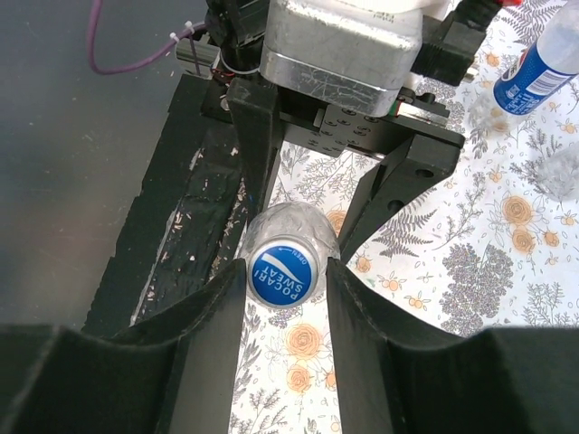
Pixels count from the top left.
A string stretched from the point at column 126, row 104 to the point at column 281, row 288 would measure 44.5cm.
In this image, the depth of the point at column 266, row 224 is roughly 18.4cm.
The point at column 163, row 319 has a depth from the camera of 8.4cm.
